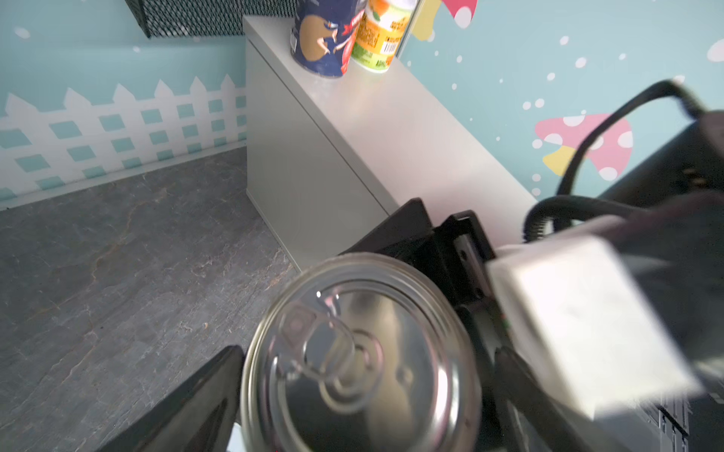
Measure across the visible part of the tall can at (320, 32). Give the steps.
Physical span: about 6.8 cm
Edges: (294, 27), (354, 40)
Apparent span = sqrt((354 - 294)^2 + (40 - 27)^2) = 61 px
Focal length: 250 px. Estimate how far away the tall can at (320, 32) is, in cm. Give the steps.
Depth = focal length * physical span / apparent span = 250 * 6.8 / 61 = 27.9 cm
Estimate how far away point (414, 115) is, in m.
0.346
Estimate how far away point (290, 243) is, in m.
0.513
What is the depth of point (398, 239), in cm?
12.9
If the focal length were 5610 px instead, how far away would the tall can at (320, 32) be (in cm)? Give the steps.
Depth = focal length * physical span / apparent span = 5610 * 6.8 / 61 = 625.4 cm
